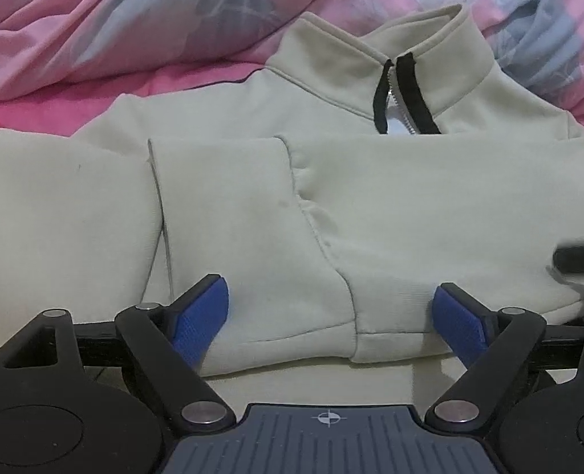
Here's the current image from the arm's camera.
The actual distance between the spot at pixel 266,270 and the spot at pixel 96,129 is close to 4.8 inches.
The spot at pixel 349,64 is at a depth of 11.5 inches.
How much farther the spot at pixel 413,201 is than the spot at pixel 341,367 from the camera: 3.1 inches.
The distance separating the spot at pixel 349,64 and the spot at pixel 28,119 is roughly 9.0 inches.
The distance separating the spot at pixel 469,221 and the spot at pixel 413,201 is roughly 1.3 inches.
